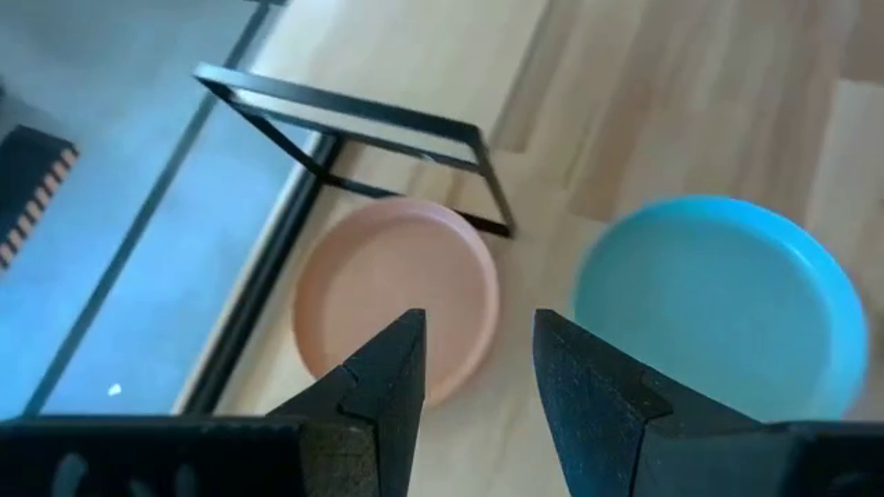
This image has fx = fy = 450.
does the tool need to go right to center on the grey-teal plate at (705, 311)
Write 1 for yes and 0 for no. 1
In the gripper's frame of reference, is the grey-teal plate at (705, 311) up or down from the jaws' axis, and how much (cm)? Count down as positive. 10
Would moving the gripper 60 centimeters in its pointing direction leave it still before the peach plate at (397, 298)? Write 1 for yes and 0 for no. 0
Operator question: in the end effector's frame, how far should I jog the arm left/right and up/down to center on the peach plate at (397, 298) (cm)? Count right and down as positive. (-5, 12)
